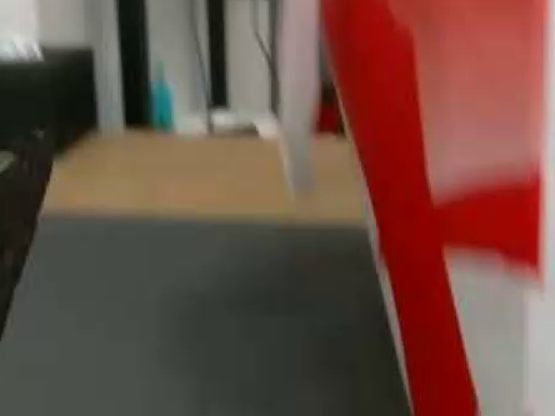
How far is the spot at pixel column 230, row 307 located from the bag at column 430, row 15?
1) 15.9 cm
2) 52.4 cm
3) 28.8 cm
3)
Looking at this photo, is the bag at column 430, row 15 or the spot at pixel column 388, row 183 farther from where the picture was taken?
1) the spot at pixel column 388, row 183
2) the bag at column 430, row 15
1)
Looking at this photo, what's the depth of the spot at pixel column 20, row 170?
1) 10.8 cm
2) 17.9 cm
1)
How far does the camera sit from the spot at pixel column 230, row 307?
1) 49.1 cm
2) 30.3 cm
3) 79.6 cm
1)
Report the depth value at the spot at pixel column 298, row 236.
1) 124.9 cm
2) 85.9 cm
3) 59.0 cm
3)
